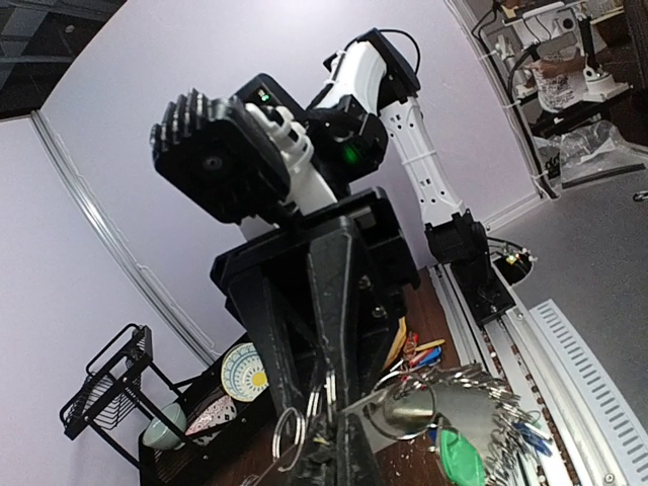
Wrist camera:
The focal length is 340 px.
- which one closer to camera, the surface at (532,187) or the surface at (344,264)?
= surface at (344,264)
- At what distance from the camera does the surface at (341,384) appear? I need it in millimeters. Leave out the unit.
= 111
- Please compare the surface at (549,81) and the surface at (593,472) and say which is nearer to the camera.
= surface at (593,472)
